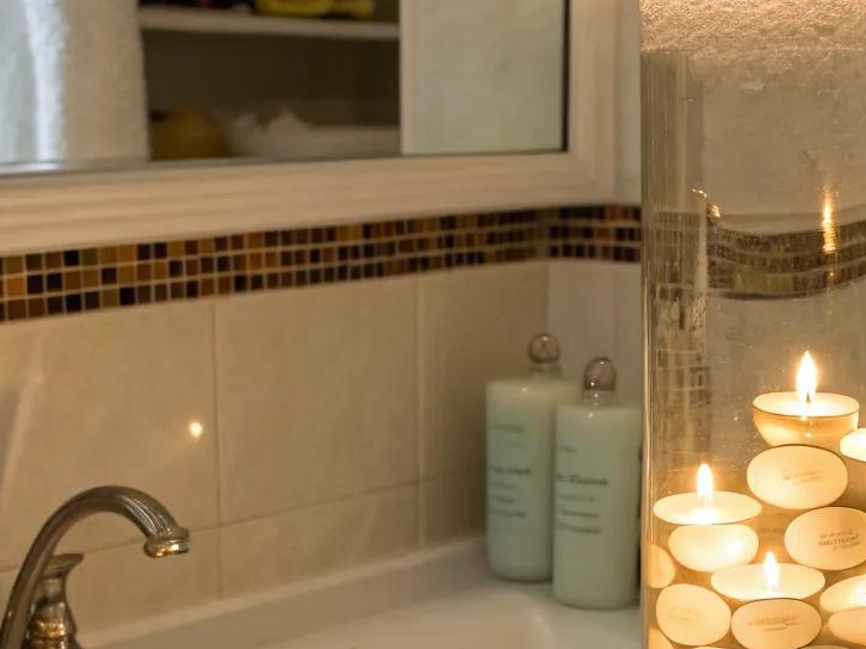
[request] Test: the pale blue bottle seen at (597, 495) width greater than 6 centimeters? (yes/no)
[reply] no
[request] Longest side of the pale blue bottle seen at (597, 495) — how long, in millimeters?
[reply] 123 millimeters
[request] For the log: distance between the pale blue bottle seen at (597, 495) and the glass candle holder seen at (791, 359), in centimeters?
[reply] 33.2 centimeters
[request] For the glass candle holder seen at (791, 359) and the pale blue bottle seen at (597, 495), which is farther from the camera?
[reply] the pale blue bottle
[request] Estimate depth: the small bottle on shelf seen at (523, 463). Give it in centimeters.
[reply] 138.5 centimeters
